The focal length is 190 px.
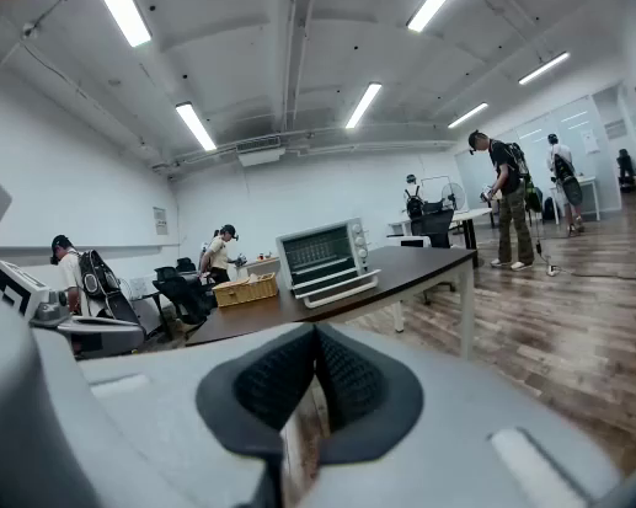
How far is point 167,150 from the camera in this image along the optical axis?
2762 millimetres

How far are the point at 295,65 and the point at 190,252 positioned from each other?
4.23 meters

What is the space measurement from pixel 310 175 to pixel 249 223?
1835 millimetres

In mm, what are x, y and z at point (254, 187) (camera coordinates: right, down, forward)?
(-1477, -1507, 3951)

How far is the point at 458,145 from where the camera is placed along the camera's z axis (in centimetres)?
438.2

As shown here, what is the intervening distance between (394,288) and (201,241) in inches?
170.76

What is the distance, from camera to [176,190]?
11.807ft

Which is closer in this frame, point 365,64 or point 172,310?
point 365,64

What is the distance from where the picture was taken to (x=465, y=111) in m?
3.72

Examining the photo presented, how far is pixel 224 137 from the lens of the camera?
126.39 inches

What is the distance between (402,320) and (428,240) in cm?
84.7

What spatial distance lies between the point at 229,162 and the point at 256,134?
3.078ft

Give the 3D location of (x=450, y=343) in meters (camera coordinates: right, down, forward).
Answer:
(0.943, 0.665, 1.120)

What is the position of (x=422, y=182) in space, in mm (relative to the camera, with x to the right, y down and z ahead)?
(2975, -1962, 4599)

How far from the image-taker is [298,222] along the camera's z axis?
417.7 cm

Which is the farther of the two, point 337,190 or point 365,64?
point 337,190

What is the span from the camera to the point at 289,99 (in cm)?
266.9

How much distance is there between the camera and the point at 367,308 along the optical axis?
0.60m

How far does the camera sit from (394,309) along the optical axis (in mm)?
1525

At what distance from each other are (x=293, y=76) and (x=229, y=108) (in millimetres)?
1245

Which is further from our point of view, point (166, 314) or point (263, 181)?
point (263, 181)

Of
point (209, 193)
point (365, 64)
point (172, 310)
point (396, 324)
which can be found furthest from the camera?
point (209, 193)

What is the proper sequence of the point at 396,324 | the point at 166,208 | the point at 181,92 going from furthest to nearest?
the point at 166,208 > the point at 181,92 > the point at 396,324
